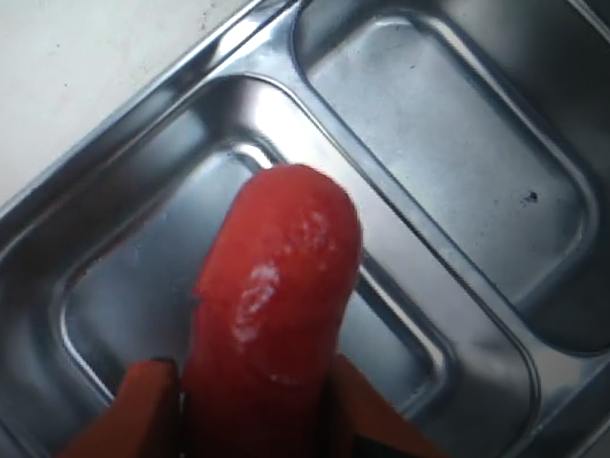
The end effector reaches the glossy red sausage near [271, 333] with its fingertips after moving 0.003 metres right, 0.027 metres up and 0.019 metres back.
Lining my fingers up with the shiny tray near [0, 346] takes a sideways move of 0.071 metres left.
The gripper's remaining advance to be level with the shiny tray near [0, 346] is 0.043 metres.
